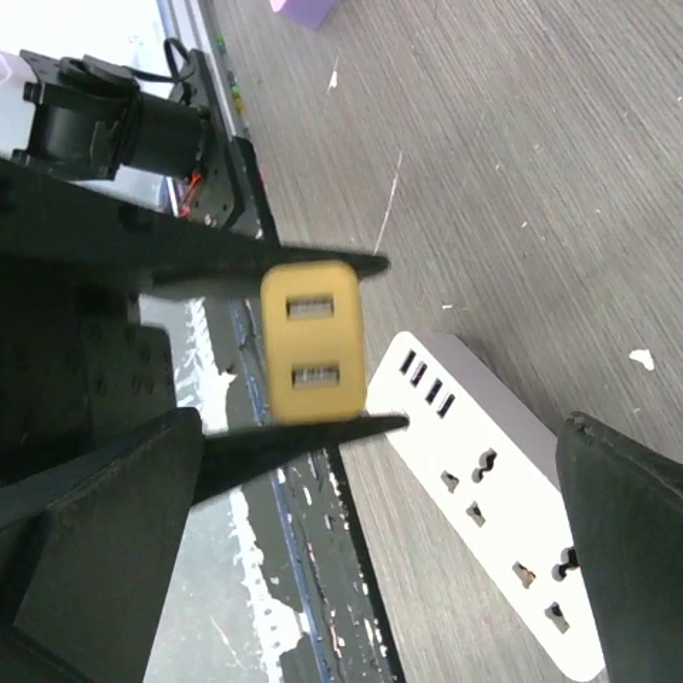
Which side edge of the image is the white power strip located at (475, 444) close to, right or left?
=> right
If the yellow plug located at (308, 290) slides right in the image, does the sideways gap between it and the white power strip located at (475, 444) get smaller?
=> yes
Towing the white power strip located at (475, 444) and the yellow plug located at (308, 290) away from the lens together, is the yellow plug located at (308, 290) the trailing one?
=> yes
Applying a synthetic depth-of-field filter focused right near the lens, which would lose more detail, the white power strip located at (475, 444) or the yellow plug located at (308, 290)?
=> the white power strip
